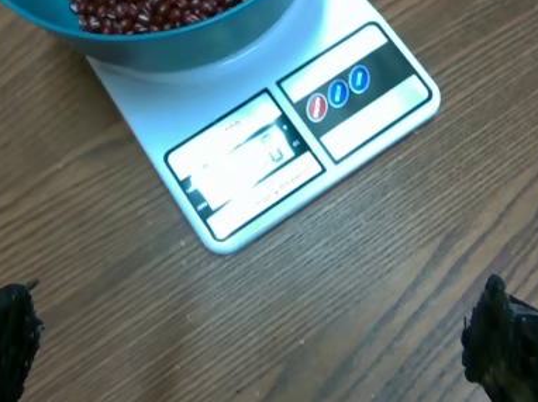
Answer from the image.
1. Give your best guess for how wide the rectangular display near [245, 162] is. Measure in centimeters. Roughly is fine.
roughly 7 centimeters
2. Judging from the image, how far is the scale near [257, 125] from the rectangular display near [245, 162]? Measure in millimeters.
roughly 21 millimeters
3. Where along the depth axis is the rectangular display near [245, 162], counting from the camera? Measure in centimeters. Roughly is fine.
roughly 24 centimeters
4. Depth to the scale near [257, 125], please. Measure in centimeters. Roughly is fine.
roughly 25 centimeters
